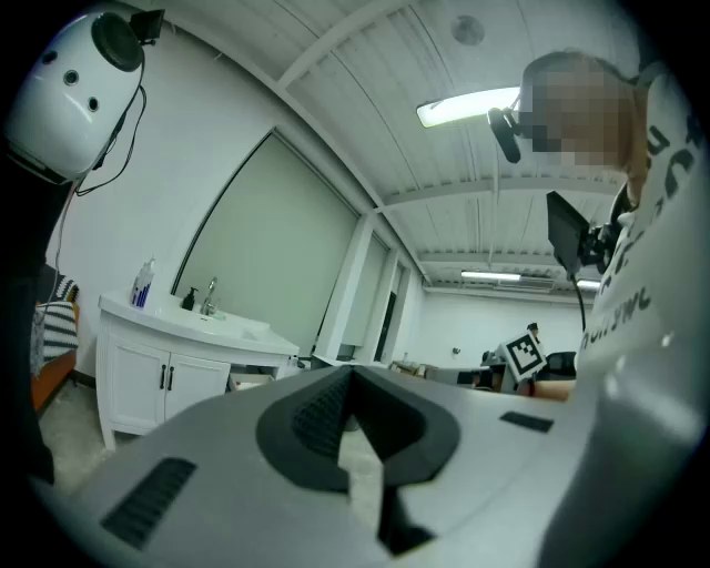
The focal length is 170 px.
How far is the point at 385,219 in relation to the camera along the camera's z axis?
2736mm

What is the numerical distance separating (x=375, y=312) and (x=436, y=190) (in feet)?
6.998

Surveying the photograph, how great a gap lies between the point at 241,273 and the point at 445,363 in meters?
4.710

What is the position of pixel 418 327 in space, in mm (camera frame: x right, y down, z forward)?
(1797, 1218, 4512)

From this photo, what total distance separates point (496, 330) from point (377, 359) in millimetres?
3144

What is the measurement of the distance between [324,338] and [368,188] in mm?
2036

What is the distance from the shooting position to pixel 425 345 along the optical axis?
4.235 metres

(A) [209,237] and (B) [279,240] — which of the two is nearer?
(A) [209,237]

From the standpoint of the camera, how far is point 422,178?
1.867m

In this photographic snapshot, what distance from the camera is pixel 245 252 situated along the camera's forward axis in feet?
4.233

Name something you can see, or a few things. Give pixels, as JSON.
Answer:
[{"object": "vanity", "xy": [156, 372]}]

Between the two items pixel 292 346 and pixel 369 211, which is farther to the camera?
pixel 369 211

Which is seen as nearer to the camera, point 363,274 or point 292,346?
point 292,346

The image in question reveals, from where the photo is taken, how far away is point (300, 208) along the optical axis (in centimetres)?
167.6

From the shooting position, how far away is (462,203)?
2018 millimetres

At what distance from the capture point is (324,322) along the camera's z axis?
81.68 inches

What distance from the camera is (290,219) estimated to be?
1600 mm

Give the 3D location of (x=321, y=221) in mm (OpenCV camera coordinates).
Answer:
(-418, -776, 1928)
